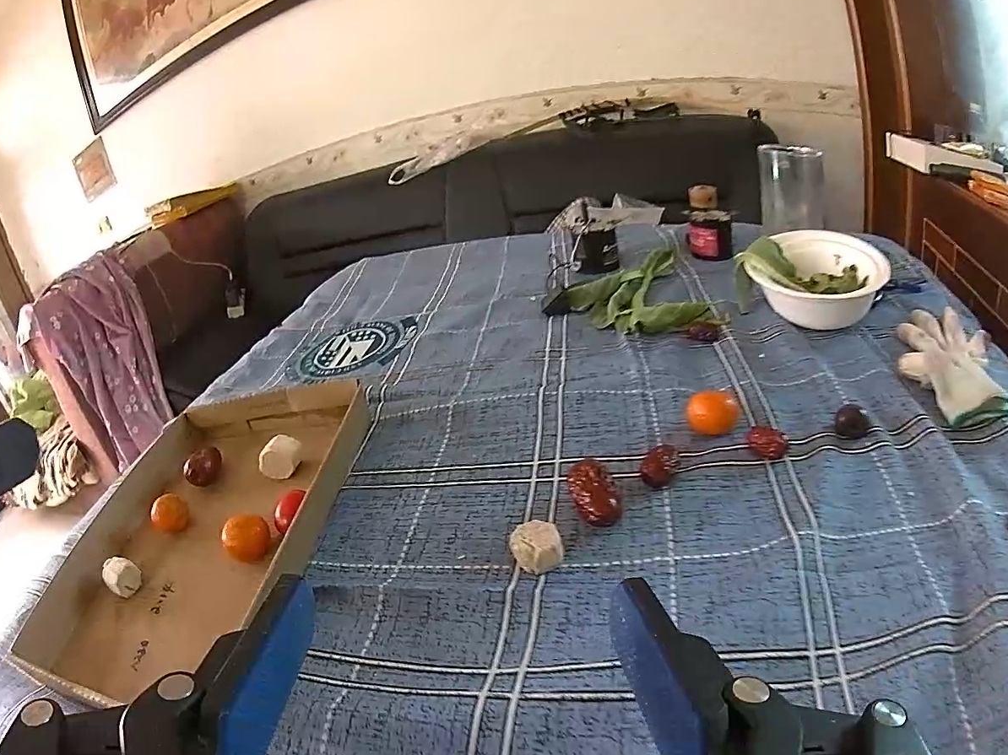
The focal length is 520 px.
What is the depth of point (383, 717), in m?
0.218
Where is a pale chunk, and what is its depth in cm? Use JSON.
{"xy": [537, 547], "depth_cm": 26.6}
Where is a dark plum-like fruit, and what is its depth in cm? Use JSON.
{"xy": [851, 420], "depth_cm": 27.5}
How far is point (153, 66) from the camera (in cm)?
145.0
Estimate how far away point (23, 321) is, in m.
1.118
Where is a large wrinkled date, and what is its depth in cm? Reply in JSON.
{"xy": [593, 490], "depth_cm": 28.4}
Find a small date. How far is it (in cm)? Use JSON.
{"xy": [660, 464], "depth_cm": 29.5}
